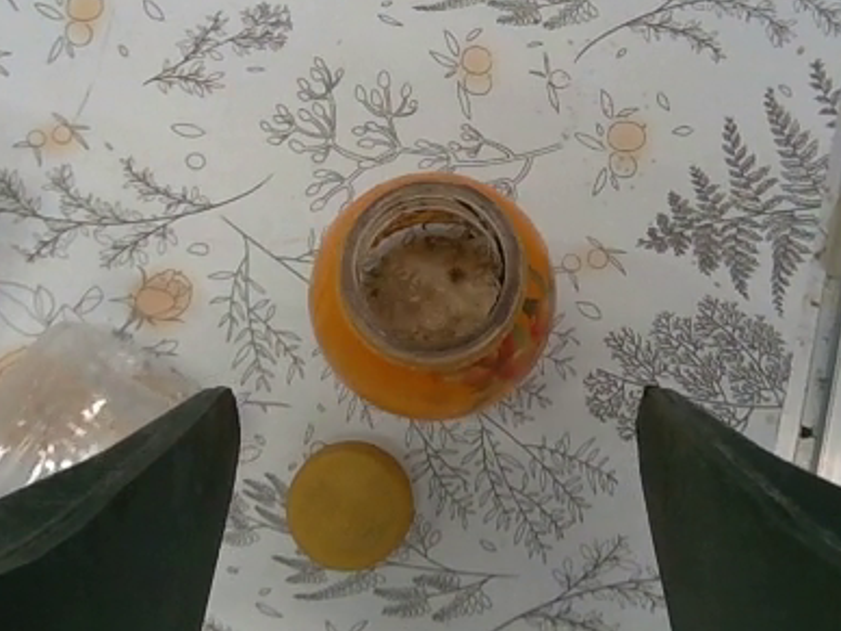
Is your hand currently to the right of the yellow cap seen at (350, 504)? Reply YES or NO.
YES.
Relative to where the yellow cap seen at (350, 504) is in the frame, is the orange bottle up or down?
Up.
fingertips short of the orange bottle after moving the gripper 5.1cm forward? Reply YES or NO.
NO.
